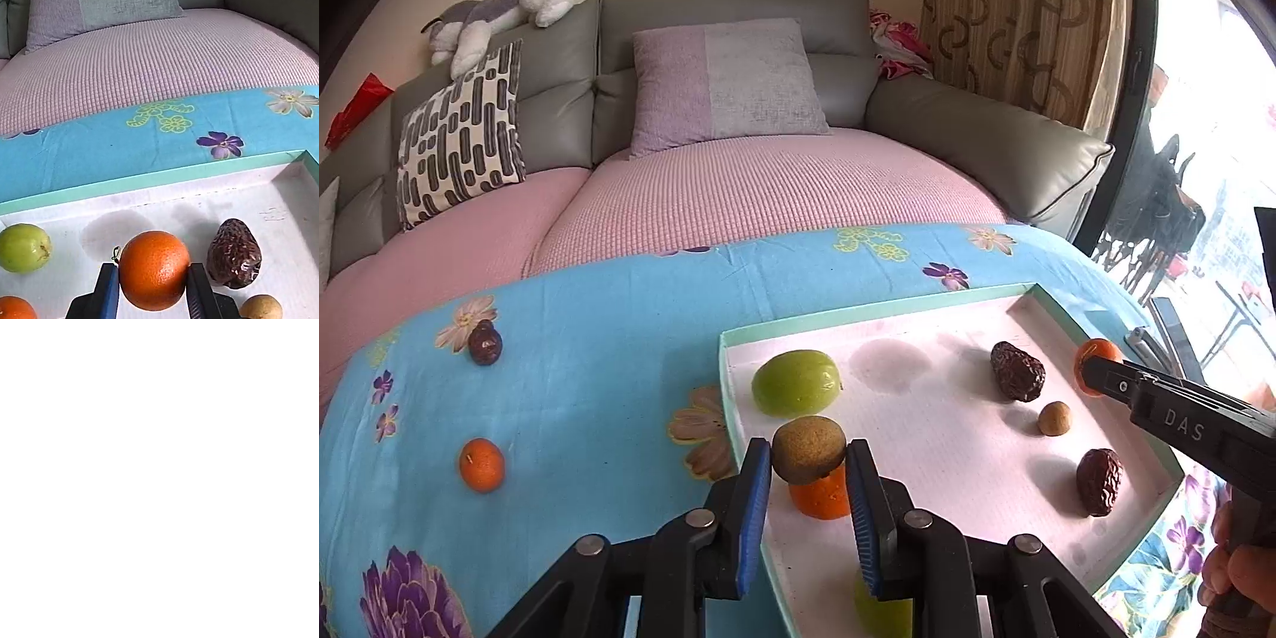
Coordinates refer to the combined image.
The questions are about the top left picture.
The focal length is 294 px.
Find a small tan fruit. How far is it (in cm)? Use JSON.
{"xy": [261, 308], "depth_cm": 15.7}
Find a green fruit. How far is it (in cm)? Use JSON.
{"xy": [22, 249], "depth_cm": 20.1}
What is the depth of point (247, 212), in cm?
23.4
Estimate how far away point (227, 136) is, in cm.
30.3
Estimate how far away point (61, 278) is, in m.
0.216
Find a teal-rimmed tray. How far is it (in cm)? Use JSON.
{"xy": [132, 186], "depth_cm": 24.4}
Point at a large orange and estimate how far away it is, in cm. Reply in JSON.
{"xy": [154, 270], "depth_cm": 11.5}
